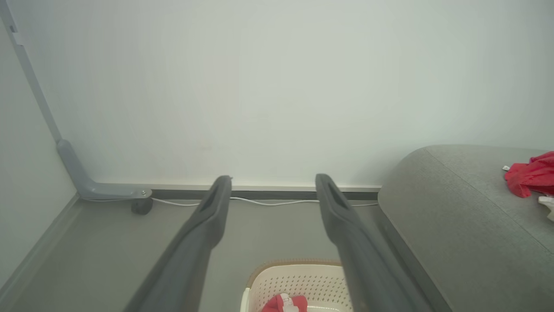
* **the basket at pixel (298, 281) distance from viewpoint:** 45.2 centimetres
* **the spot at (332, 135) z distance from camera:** 65.6 centimetres
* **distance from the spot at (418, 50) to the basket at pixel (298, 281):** 62.8 centimetres
